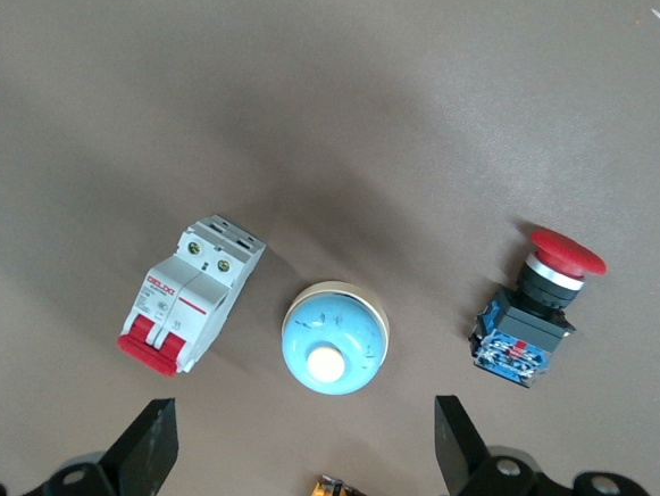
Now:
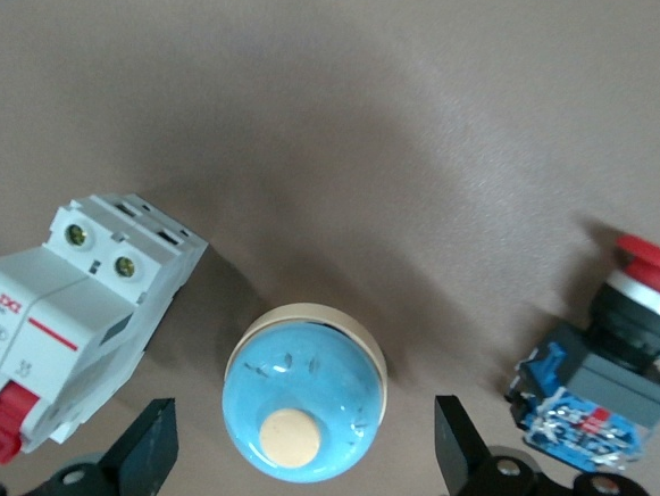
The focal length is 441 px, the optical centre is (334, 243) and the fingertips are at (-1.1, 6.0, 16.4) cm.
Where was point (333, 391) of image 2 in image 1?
[352, 336]
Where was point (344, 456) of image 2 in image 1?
[361, 376]
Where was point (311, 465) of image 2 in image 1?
[340, 381]
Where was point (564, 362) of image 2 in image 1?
[498, 313]
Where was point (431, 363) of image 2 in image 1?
[417, 317]
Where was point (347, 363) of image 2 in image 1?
[360, 319]
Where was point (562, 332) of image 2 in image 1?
[500, 294]
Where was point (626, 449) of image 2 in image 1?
[538, 366]
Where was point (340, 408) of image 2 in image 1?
[356, 346]
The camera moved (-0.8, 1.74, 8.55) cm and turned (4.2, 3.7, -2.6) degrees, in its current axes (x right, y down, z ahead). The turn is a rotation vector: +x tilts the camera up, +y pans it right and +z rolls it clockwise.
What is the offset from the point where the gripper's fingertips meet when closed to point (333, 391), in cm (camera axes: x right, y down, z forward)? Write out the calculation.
Match in image 1: (352, 336)
Lens distortion: small
Corrected for the turn = (352, 336) rotated by (-4.2, -3.7, 2.6) degrees = (319, 370)
Disparity in y = 370 - 391 = -21 px
Pixels from centre = 370 - 243 = 127 px
Depth = (focal length * move down - pixels from centre * move ahead) / disparity = (441 * 1.74 - 127 * 8.55) / (-21) = (767.34 - 1085.85) / (-21) = -318.51 / (-21) = 15.2 cm
Right of the camera = (x - centre x) * depth / focal length = (333 - 334) * 15.2 / 441 = 0.0 cm
Down from the camera = (y - centre y) * depth / focal length = (391 - 243) * 15.2 / 441 = 5.1 cm
From the fingertips = (right, down, depth) - fingertips = (0.0, 5.1, 15.2) - (-1.1, 6.0, 16.4) = (1.1, -0.9, -1.2) cm
Would the fingertips close on that exact spot? yes
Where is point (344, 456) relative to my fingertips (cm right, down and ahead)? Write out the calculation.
Match in image 1: (361, 376)
Lens distortion: small
Corrected for the turn = (361, 376) rotated by (-4.2, -3.7, 2.6) degrees = (326, 412)
Disparity in y = 412 - 456 = -44 px
Pixels from centre = 412 - 243 = 169 px
Depth = (focal length * move down - pixels from centre * move ahead) / disparity = (441 * 1.74 - 169 * 8.55) / (-44) = (767.34 - 1444.95) / (-44) = -677.61 / (-44) = 15.4 cm
Right of the camera = (x - centre x) * depth / focal length = (344 - 334) * 15.4 / 441 = 0.3 cm
Down from the camera = (y - centre y) * depth / focal length = (456 - 243) * 15.4 / 441 = 7.4 cm
From the fingertips = (right, down, depth) - fingertips = (0.3, 7.4, 15.4) - (-1.1, 6.0, 16.4) = (1.4, 1.4, -1.0) cm
Would the fingertips close on that exact spot? maybe
